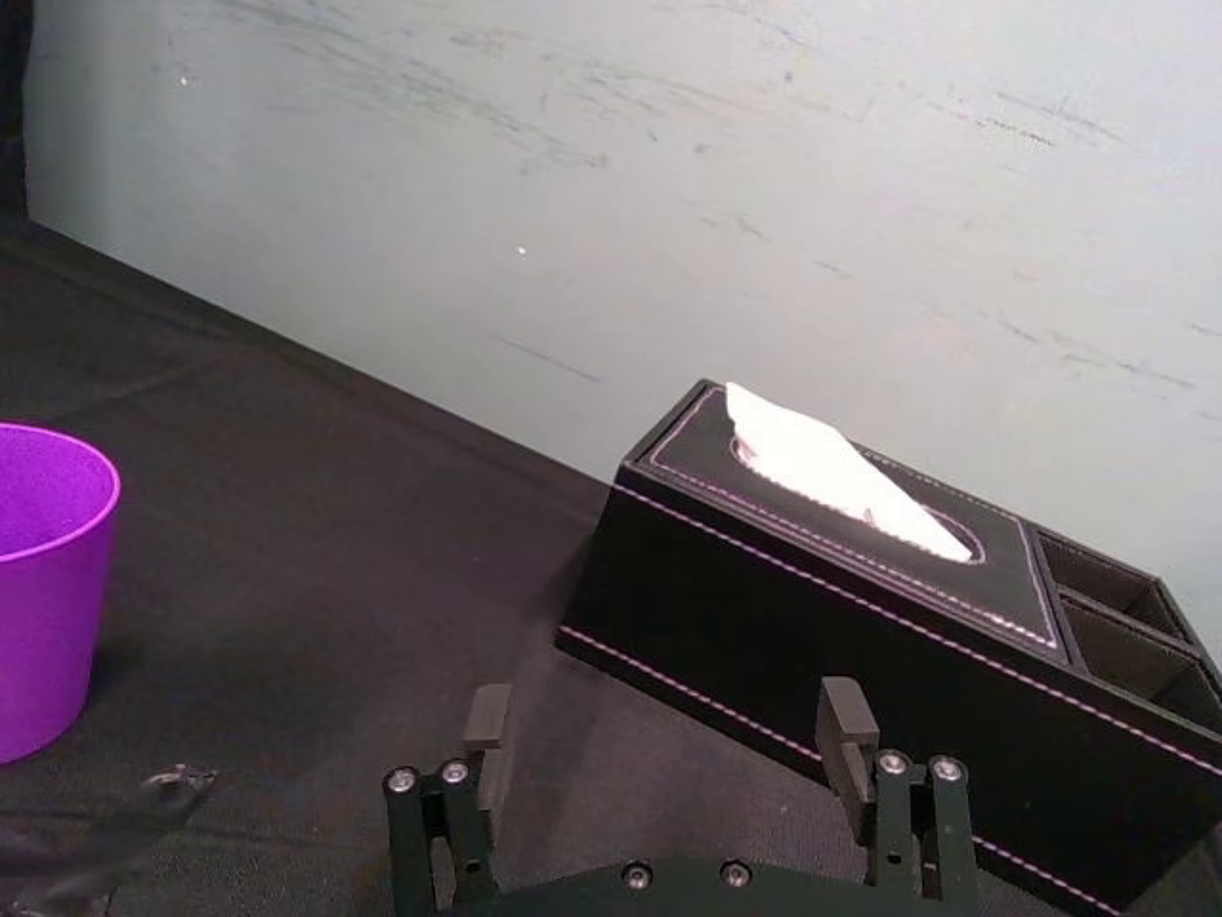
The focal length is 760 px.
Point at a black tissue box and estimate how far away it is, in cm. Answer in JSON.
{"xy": [1037, 660], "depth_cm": 25.2}
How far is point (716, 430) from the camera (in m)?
0.332
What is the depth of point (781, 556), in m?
0.271
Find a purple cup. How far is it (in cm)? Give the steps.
Position in the image: (58, 482)
Endpoints: (60, 434), (60, 734)
Span in pixels = 734 - 434 = 300 px
Physical span ≈ 8.9 cm
Distance = focal length * physical span / span in pixels = 760 * 8.9 / 300 = 22.5 cm
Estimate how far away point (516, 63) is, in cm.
64.1
